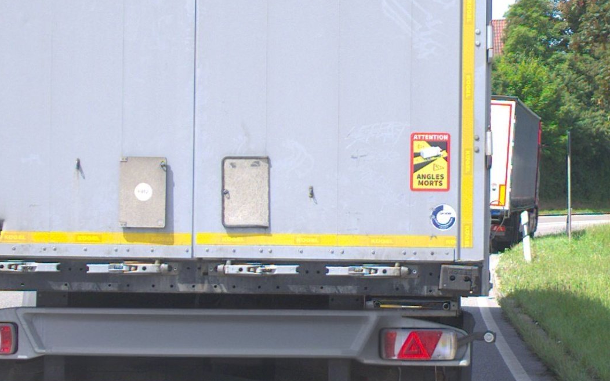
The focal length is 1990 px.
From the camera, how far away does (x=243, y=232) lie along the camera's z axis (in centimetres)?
880

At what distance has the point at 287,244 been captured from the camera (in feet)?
27.9

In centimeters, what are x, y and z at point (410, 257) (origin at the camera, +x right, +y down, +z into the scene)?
(45, 29, 851)

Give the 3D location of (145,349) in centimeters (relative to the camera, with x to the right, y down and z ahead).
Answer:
(-70, 70, 878)

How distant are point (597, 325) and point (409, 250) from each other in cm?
1001

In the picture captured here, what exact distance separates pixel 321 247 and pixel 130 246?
0.82 metres

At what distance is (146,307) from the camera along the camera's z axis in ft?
36.3

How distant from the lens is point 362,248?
8.47 m

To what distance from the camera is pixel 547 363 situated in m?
17.1

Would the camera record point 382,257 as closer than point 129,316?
Yes

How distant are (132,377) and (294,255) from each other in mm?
1472

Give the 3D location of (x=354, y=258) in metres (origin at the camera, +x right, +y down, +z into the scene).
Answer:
(0.21, 0.29, 8.64)

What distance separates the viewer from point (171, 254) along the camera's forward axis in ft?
28.0

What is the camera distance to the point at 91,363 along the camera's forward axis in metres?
9.26

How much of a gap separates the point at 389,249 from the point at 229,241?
0.78 metres

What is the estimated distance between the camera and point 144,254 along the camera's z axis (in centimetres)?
854

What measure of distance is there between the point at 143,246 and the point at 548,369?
8.48 meters

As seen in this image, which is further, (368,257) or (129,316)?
(129,316)

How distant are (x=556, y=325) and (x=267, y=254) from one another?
1119cm

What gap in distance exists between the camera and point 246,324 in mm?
14107
